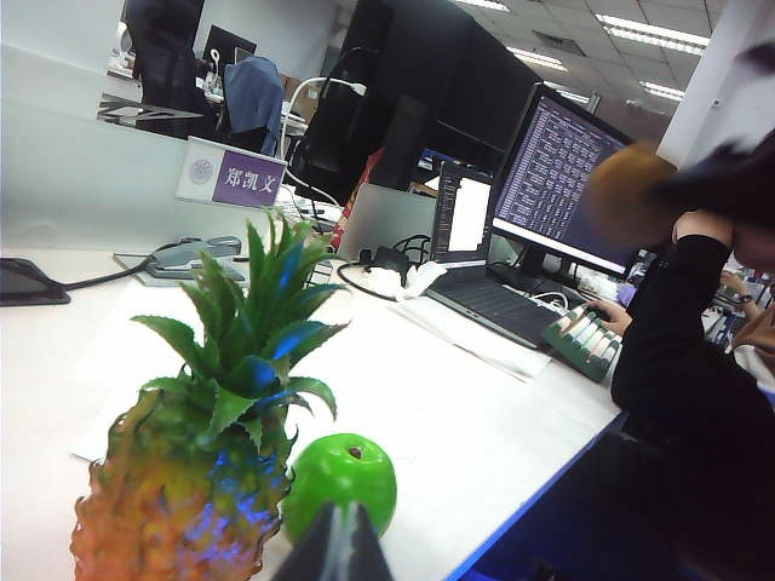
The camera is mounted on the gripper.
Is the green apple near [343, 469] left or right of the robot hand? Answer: Left.
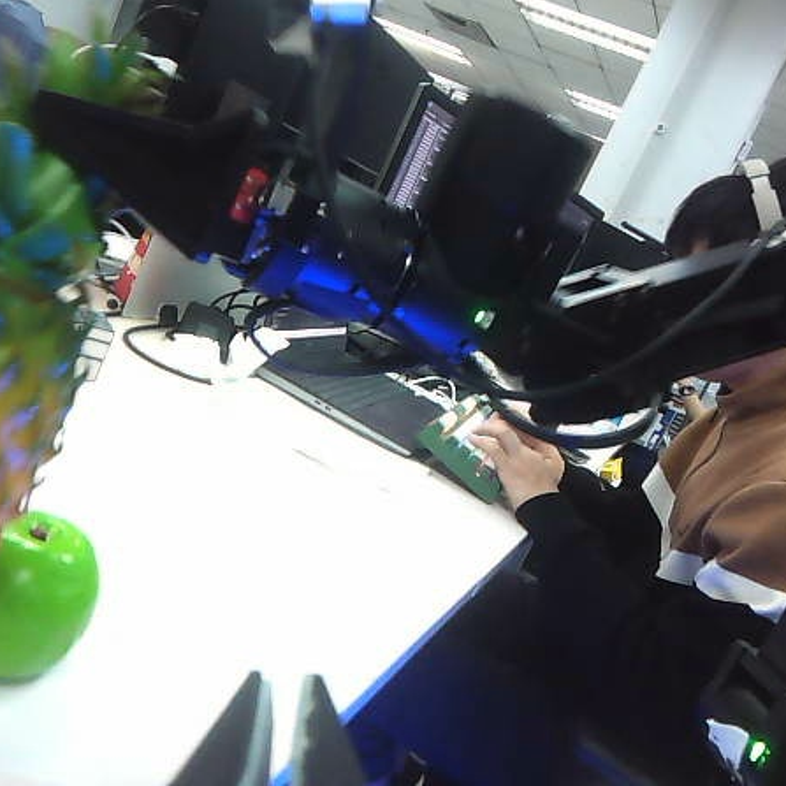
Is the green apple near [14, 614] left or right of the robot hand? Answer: Left.
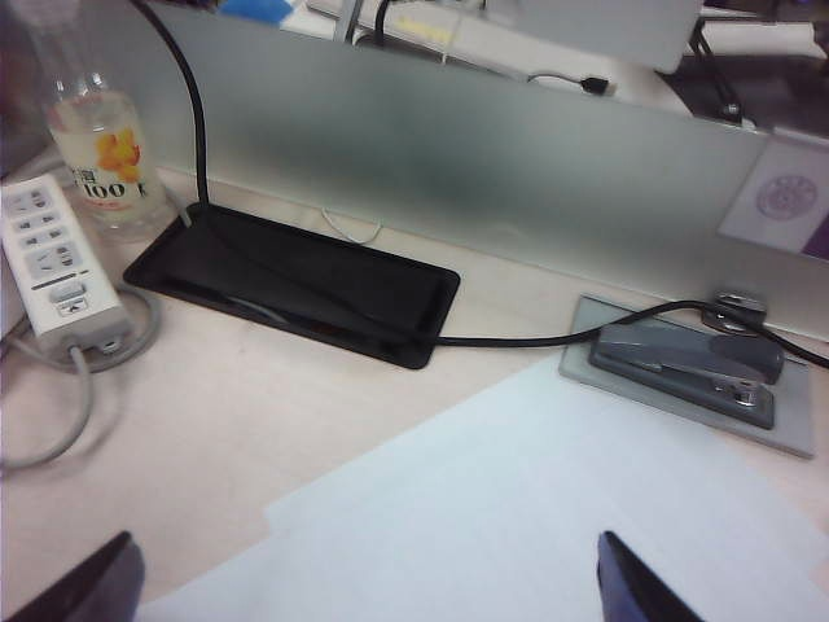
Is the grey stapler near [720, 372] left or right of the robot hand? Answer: Right.
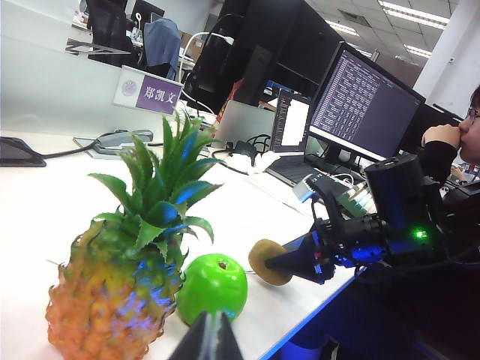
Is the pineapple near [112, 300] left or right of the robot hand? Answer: Left.
